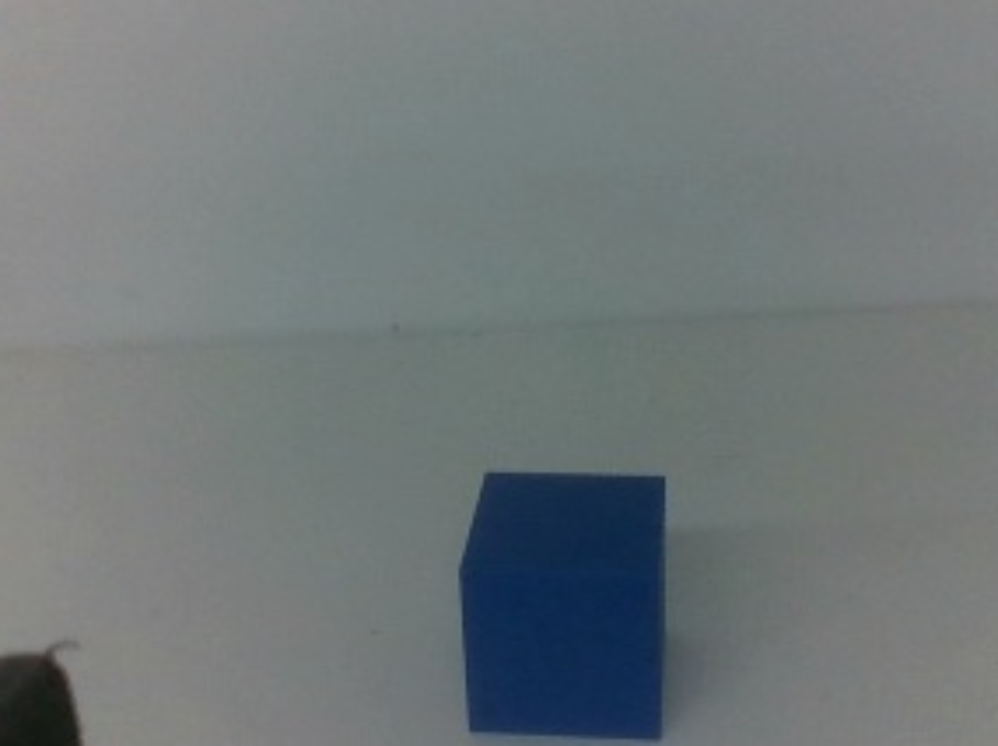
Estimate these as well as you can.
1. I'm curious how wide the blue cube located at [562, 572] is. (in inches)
2.0 inches
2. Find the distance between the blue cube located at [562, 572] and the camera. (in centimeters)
39.1 centimeters
